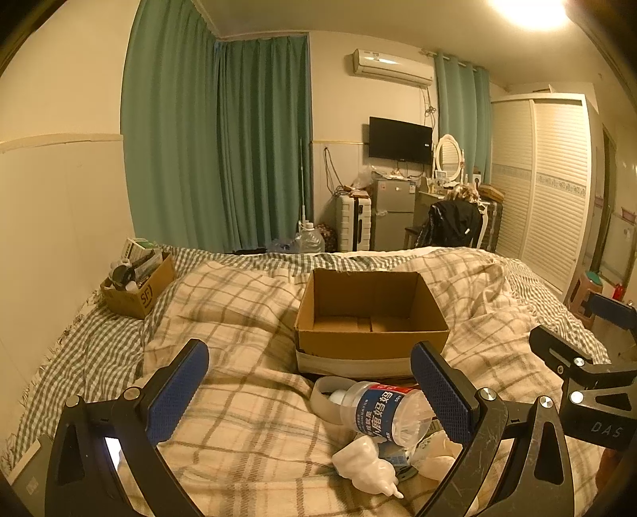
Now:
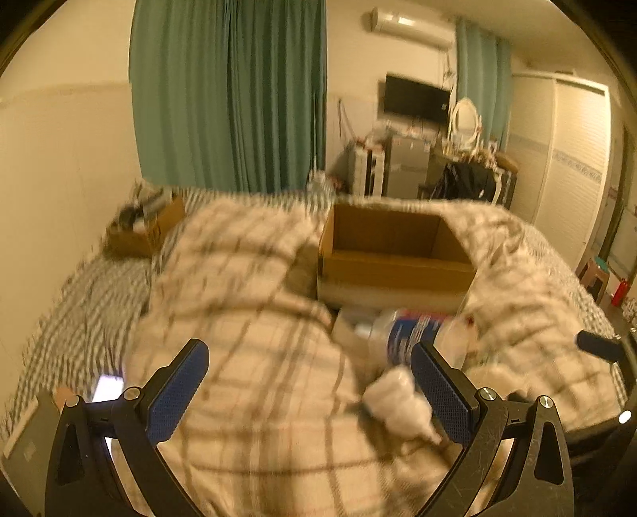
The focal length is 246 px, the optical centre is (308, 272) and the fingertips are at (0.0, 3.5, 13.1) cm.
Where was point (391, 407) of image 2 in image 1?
[355, 471]
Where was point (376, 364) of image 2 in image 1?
[348, 430]
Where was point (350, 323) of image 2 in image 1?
[325, 392]
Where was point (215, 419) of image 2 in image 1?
[203, 478]
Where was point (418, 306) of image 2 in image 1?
[393, 369]
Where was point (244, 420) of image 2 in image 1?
[227, 480]
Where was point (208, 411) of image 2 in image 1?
[197, 472]
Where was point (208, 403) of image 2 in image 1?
[197, 465]
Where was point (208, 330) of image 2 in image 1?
[196, 400]
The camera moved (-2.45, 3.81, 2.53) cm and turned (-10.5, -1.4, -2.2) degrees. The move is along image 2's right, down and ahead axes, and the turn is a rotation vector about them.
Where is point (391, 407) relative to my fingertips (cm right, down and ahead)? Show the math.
Same point in image 1: (355, 471)
Lens distortion: significant, but it mostly cancels in the depth
Corrected for the turn = (355, 471) rotated by (10.5, 1.4, 2.2) degrees = (349, 408)
Parallax in x = 349 - 391 = -42 px
Pixels from centre = 349 - 308 = 41 px
Depth = (focal length · move right - pixels from centre · move ahead) / parallax = (246 · (-2.45) - 41 · 2.53) / (-42) = (-602.7 - 103.73) / (-42) = -706.43 / (-42) = 16.8 cm
Right of the camera ≈ 6.7 cm
Down from the camera ≈ 10.9 cm
Offset = (right, down, depth) - fingertips = (6.7, 10.9, 16.8) - (0.0, 3.5, 13.1) = (6.7, 7.4, 3.7) cm
Between the fingers? no
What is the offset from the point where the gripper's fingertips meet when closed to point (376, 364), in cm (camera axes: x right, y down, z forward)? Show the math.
Same point in image 1: (348, 430)
Lens distortion: significant, but it mostly cancels in the depth
Corrected for the turn = (348, 430) rotated by (10.5, 1.4, 2.2) degrees = (345, 374)
Parallax in x = 345 - 376 = -31 px
Pixels from centre = 345 - 308 = 37 px
Depth = (focal length · move right - pixels from centre · move ahead) / parallax = (246 · (-2.45) - 37 · 2.53) / (-31) = (-602.7 - 93.61) / (-31) = -696.31 / (-31) = 22.5 cm
Right of the camera ≈ 6.7 cm
Down from the camera ≈ 9.1 cm
Offset = (right, down, depth) - fingertips = (6.7, 9.1, 22.5) - (0.0, 3.5, 13.1) = (6.7, 5.6, 9.4) cm
Between the fingers? no
